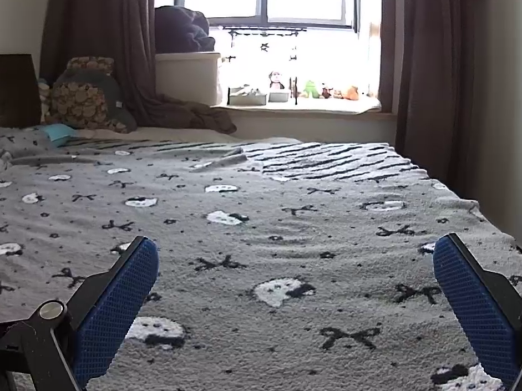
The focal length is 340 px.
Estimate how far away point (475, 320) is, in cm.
7.9
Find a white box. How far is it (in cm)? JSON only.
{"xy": [188, 76], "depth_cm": 188.6}
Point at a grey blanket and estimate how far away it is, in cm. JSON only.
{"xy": [293, 279], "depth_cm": 54.8}
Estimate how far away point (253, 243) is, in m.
0.671
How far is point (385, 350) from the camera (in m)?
0.376
